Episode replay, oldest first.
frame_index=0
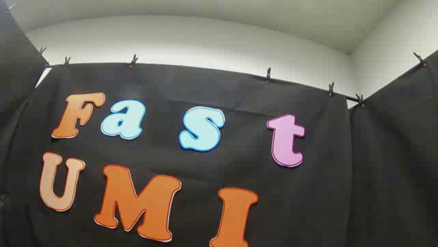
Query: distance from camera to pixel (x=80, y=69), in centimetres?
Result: Approximately 115.8 centimetres.
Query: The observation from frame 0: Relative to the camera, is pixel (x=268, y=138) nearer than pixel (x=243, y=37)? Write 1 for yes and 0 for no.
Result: 1
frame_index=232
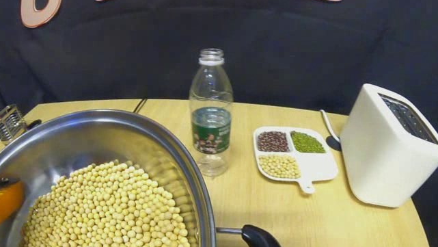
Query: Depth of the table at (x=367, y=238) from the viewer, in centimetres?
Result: It's about 21.6 centimetres away.
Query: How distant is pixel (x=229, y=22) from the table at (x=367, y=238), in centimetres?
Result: approx 59.0 centimetres
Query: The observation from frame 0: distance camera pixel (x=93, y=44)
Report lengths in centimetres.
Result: 188.7 centimetres or so.
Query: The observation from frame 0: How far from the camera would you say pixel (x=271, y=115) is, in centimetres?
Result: Roughly 102.4 centimetres.
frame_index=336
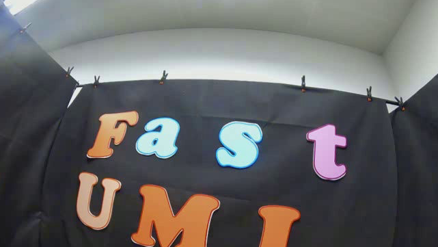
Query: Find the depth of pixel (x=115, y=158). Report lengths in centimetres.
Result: Roughly 103.9 centimetres from the viewpoint.
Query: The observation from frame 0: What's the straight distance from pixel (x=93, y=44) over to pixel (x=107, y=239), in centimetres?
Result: ~202.3 centimetres
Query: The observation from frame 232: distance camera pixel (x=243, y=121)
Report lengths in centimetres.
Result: Depth: 49.3 centimetres.
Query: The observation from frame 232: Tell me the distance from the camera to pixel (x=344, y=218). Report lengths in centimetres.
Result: 25.0 centimetres from the camera.
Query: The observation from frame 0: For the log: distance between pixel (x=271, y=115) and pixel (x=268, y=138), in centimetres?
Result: The distance is about 13.8 centimetres.
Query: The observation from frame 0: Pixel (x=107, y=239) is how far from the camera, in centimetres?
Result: That's 73.3 centimetres.
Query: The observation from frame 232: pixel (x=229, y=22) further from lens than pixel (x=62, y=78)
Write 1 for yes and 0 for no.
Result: 0
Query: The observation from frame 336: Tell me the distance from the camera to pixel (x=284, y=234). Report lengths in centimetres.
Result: It's 72.5 centimetres away.
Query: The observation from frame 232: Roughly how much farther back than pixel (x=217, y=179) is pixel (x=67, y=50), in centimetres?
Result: The gap is 28.4 centimetres.
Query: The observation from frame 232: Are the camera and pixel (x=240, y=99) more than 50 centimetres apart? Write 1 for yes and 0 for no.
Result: 1
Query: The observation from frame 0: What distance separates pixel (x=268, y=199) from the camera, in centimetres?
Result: About 82.5 centimetres.
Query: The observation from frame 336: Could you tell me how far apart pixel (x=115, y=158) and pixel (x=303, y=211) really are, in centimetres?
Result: My estimate is 91.6 centimetres.
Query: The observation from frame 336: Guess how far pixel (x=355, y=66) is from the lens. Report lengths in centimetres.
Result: I'd estimate 179.4 centimetres.
